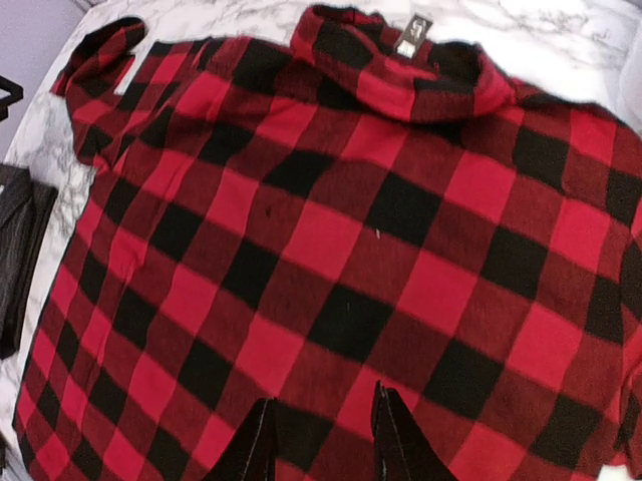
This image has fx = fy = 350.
Would shoving the collar at [451, 82] leftward bring it closer to the middle of the picture?
(a) yes
(b) no
-> (a)
Would a gripper entering from the left border of the photo reach the collar at [451, 82] sooner than one entering from the right border?
(a) no
(b) yes
-> (a)
If this photo were flipped top-to-bottom, on which side would the cloth at [27, 200] appear, left or right?
(a) right
(b) left
-> (b)
